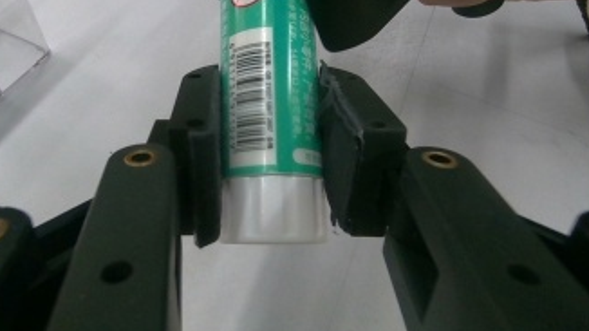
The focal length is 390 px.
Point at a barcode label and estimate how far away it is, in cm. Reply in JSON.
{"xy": [252, 127], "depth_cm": 9.7}
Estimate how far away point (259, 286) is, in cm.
16.6
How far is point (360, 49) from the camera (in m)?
0.255
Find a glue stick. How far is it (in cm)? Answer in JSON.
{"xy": [275, 205], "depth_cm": 9.2}
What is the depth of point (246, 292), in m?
0.164
